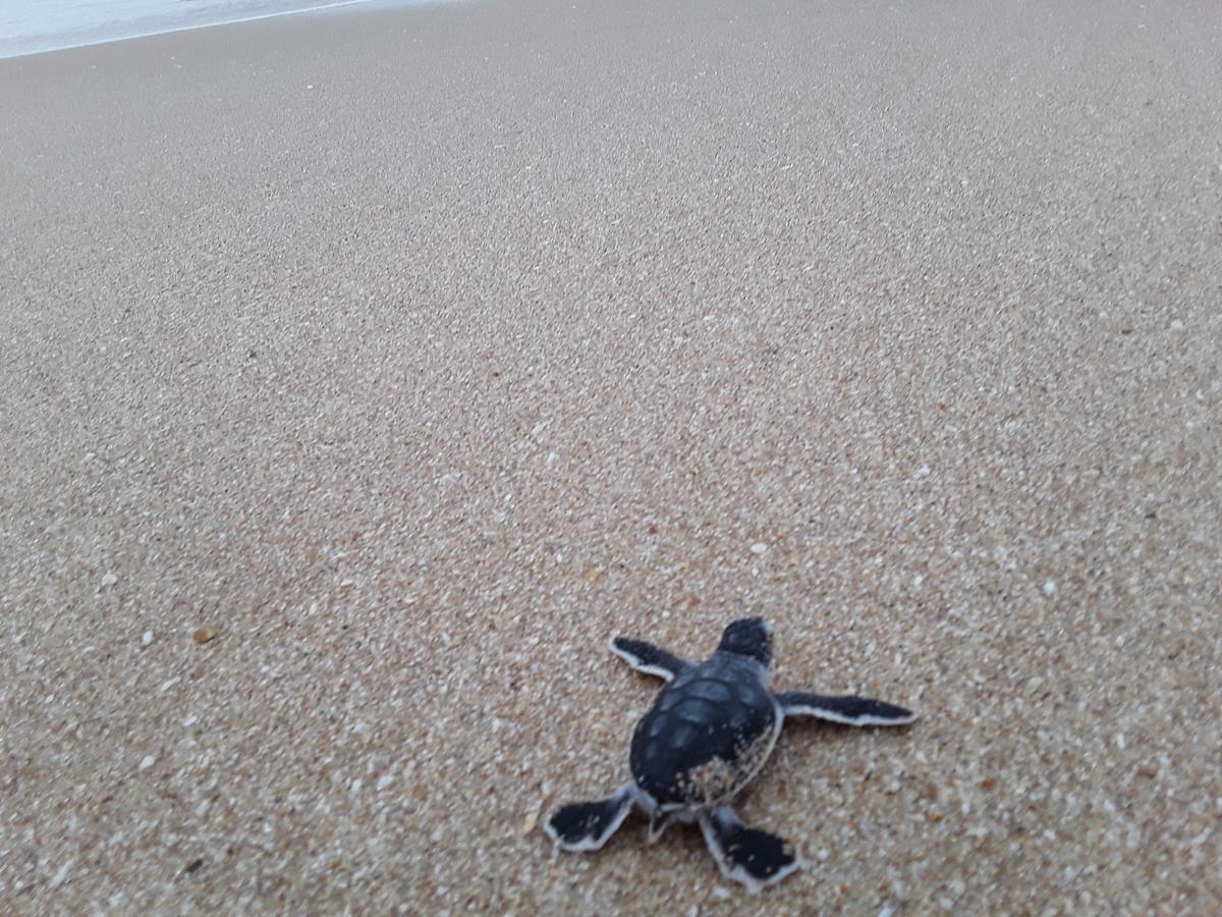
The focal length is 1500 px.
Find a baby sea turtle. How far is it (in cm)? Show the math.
Pixel: (711, 750)
Endpoints: (564, 849), (799, 691)
Size in the image = sqrt((799 - 564)^2 + (849 - 691)^2) = 283 px
Real size: about 7.8 cm
Depth = focal length * real size / size in the image = 1500 * 7.8 / 283 = 41.3 cm
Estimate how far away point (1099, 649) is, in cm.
45.5
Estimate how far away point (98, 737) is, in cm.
46.8
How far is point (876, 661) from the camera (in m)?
0.46
